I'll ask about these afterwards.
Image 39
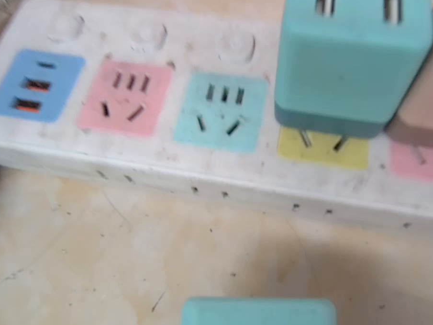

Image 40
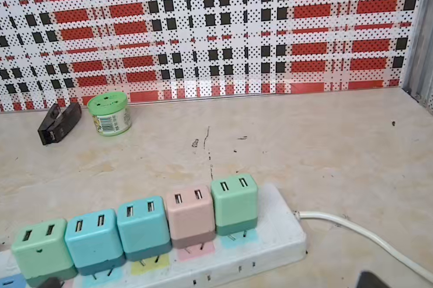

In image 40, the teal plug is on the left.
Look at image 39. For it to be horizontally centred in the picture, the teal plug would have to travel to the left.
